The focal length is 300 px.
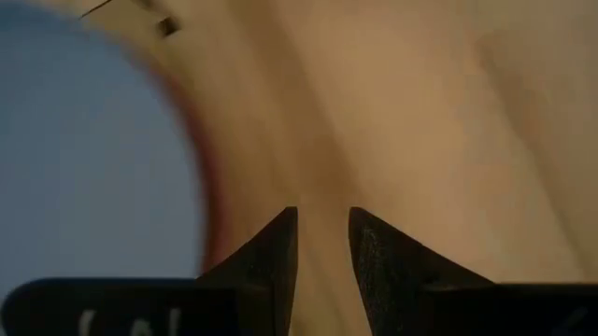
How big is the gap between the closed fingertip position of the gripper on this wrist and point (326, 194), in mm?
98

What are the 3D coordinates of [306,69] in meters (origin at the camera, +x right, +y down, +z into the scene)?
(0.003, -0.070, 0.207)

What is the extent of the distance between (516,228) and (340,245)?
4.59 inches

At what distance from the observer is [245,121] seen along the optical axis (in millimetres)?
211

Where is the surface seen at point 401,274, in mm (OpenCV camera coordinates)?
(22, 22, 65)

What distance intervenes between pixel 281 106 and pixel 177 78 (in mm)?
78

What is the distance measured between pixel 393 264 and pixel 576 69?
0.218 metres

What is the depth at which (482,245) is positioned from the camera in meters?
0.200

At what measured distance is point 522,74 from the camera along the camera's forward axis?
0.644 feet

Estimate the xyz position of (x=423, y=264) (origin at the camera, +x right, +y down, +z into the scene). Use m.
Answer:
(0.027, 0.020, 0.065)

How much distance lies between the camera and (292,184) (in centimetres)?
20.9

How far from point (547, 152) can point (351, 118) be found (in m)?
0.129

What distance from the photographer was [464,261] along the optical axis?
201 mm

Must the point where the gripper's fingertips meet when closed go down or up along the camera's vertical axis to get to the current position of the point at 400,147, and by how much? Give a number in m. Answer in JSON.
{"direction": "up", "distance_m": 0.035}

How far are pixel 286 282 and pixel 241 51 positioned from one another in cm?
18.0

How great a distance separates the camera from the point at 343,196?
20.7 cm

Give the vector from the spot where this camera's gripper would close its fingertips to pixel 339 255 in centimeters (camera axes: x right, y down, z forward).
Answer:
(1.6, 3.9, 9.8)

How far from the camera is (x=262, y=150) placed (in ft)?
0.691

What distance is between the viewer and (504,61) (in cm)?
19.7

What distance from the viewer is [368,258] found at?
84 mm

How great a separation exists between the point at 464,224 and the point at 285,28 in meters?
0.180

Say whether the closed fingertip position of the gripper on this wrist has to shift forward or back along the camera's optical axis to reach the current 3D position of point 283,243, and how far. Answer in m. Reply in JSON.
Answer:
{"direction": "back", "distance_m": 0.033}
